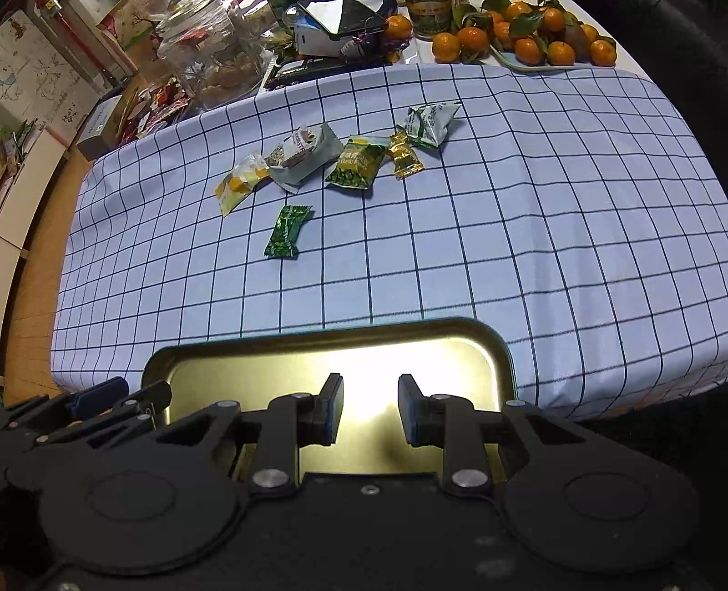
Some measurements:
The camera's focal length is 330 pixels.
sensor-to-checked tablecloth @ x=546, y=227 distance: 26.5 cm
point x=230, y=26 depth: 32.1 cm
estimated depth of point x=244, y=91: 42.2 cm
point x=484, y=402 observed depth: 22.7 cm
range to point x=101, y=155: 46.1 cm
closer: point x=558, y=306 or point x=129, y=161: Point x=558, y=306
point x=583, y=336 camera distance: 22.8 cm
